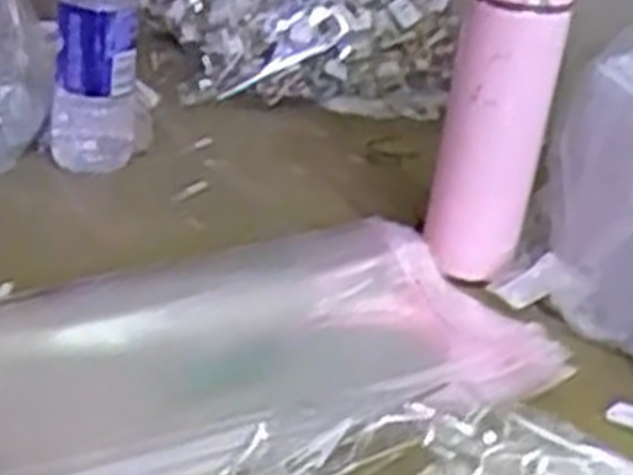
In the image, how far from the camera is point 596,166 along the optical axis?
80.3 cm

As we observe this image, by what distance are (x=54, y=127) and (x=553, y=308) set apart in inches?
15.23

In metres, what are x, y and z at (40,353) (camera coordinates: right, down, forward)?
(-0.157, 0.066, 0.687)

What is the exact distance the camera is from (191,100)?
104.6 centimetres

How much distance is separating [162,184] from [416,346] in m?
0.29

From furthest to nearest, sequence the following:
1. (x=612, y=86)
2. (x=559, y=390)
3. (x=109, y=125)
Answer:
(x=109, y=125)
(x=612, y=86)
(x=559, y=390)

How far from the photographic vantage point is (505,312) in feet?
2.68

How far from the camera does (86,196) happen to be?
896mm

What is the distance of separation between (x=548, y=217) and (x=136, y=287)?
0.982ft

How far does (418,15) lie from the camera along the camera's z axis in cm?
109.5

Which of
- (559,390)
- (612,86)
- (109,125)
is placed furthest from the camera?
(109,125)

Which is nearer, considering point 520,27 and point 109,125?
point 520,27

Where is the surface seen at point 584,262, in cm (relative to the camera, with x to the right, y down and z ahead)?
(16.6, 1.5, 80.3)

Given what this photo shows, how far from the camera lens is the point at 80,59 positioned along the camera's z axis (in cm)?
89.8

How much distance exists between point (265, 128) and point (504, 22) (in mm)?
325

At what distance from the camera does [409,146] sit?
1047 mm

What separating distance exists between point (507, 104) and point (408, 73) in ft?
1.04

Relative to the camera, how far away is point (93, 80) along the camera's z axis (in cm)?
88.7

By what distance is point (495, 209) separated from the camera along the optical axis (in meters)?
0.84

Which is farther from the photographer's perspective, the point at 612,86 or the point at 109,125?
the point at 109,125

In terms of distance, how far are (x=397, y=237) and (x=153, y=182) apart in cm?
20.8

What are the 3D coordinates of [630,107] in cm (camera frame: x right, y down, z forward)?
(18.7, -7.9, 77.5)
